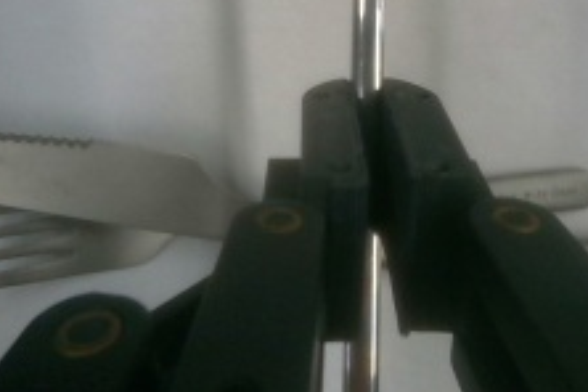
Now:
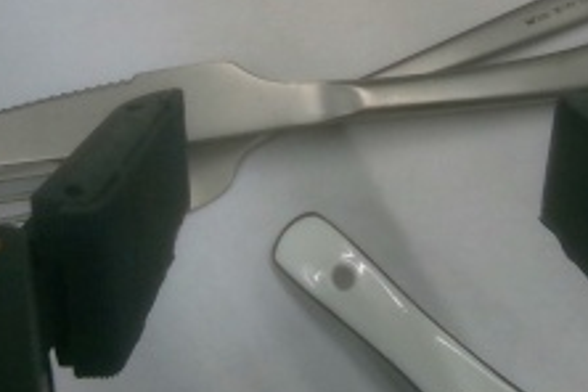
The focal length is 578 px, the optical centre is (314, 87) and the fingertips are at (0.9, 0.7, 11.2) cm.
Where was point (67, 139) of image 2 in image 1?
[5, 186]
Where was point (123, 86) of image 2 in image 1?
[77, 147]
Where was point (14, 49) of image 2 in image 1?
out of view
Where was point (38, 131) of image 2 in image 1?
out of view
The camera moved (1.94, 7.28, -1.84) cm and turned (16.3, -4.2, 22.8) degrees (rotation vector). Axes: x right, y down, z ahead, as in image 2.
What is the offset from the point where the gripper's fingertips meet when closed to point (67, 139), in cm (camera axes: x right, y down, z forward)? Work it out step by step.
Match in image 1: (5, 186)
Lens distortion: small
Without the rotation = (5, 186) rotated by (-16.3, 4.2, -22.8) degrees = (123, 478)
Parallax in y = 478 - 139 = 339 px
Pixels from centre = 478 - 87 = 391 px
Depth = (focal length · move down - pixels from centre · move ahead) / parallax = (578 · 7.28 - 391 · (-1.84)) / 339 = (4207.84 - (-719.44)) / 339 = 4927.28 / 339 = 14.5 cm
Right of the camera = (x - centre x) · depth / focal length = (67 - 314) · 14.5 / 578 = -6.2 cm
Down from the camera = (y - centre y) · depth / focal length = (139 - 87) · 14.5 / 578 = 1.3 cm
From the fingertips = (right, down, depth) - fingertips = (-6.2, 1.3, 14.5) - (0.9, 0.7, 11.2) = (-7.1, 0.6, 3.3) cm
Would closing now pinch that exact spot? no
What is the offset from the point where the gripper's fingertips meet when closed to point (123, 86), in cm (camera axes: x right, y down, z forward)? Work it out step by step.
Match in image 1: (77, 147)
Lens distortion: small
Without the rotation = (77, 147) rotated by (-16.3, 4.2, -22.8) degrees = (182, 403)
Parallax in y = 403 - 86 = 317 px
Pixels from centre = 403 - 87 = 316 px
Depth = (focal length · move down - pixels from centre · move ahead) / parallax = (578 · 7.28 - 316 · (-1.84)) / 317 = (4207.84 - (-581.44)) / 317 = 4789.28 / 317 = 15.1 cm
Right of the camera = (x - centre x) · depth / focal length = (123 - 314) · 15.1 / 578 = -5.0 cm
Down from the camera = (y - centre y) · depth / focal length = (86 - 87) · 15.1 / 578 = 0.0 cm
From the fingertips = (right, down, depth) - fingertips = (-5.0, 0.0, 15.1) - (0.9, 0.7, 11.2) = (-5.9, -0.7, 3.9) cm
Would closing now pinch that exact spot? no
